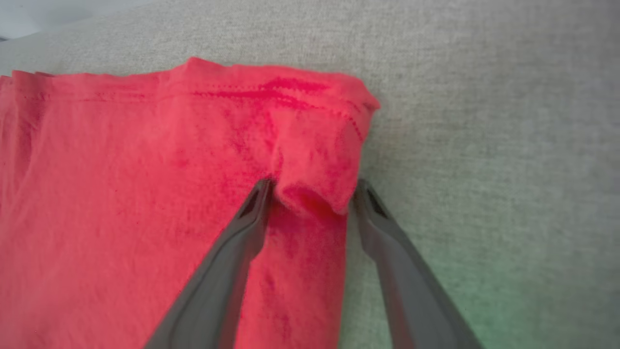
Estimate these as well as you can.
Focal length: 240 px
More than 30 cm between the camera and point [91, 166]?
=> No.
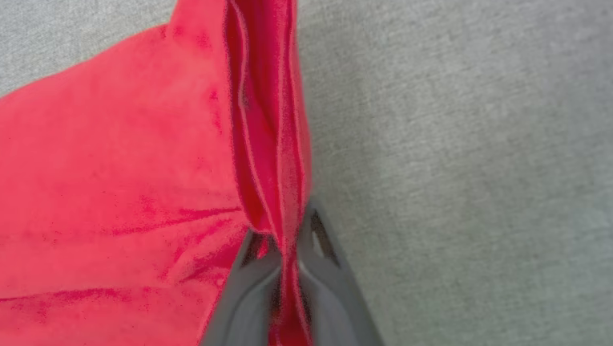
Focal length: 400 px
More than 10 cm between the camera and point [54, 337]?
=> Yes.
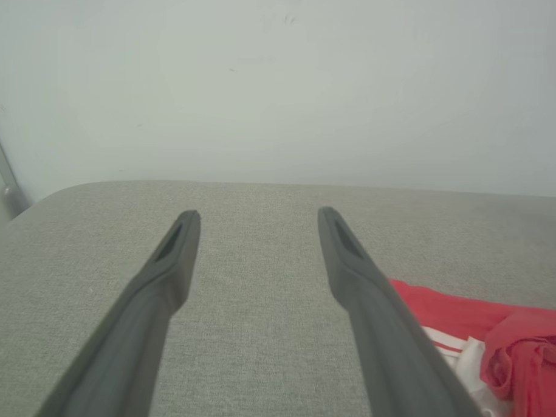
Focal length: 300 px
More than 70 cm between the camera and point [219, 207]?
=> No.
